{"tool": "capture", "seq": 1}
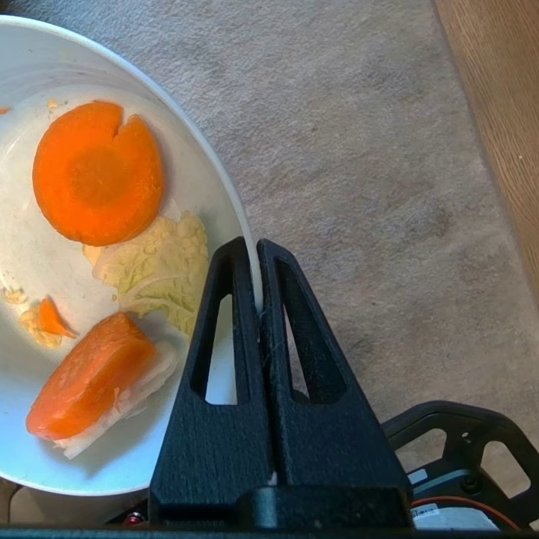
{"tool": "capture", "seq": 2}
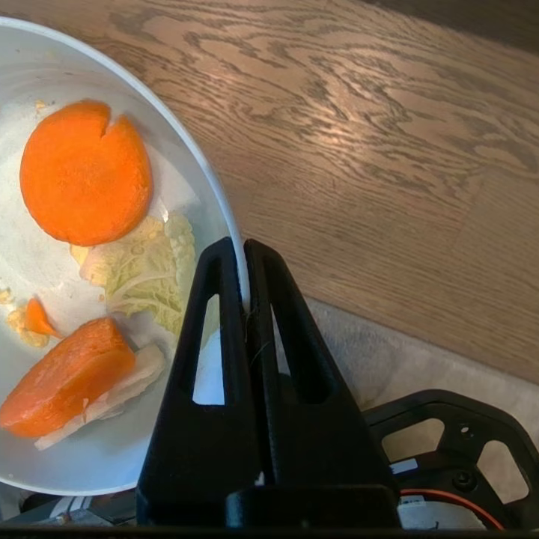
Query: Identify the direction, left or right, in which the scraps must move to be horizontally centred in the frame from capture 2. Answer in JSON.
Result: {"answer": "right"}
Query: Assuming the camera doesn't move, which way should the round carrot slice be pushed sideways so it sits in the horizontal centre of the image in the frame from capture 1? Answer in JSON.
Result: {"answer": "right"}
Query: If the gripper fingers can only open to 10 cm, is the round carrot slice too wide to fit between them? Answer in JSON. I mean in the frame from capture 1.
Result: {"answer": false}
